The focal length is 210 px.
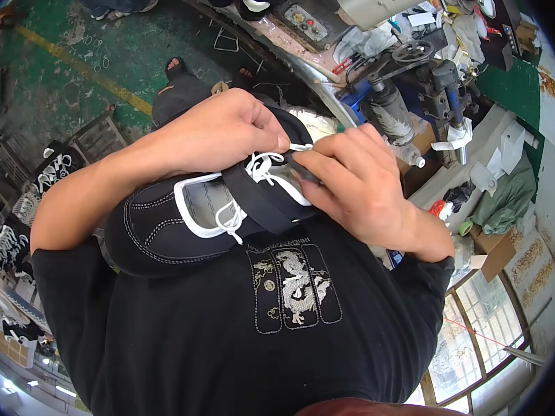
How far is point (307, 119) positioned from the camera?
2.483 ft

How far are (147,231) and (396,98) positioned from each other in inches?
20.69

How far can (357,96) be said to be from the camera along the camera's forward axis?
49.2 centimetres

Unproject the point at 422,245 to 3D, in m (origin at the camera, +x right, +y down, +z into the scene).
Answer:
(0.190, 0.050, 0.228)

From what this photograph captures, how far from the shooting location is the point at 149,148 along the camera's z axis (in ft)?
0.442

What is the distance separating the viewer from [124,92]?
919mm

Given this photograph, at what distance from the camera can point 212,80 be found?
103.4cm

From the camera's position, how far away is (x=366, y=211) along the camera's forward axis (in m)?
0.152

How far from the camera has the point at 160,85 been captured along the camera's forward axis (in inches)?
37.89

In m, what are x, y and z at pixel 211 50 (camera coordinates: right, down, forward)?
(-0.354, -0.882, 0.917)

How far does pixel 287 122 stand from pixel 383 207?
0.938 feet

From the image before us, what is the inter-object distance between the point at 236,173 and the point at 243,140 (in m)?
0.028

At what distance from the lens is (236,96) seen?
153 mm

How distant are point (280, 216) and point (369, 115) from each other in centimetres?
48.1

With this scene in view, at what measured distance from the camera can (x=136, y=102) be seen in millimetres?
986

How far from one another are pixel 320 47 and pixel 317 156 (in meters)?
0.434

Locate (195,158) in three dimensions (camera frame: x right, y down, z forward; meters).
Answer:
(-0.058, -0.035, 0.142)
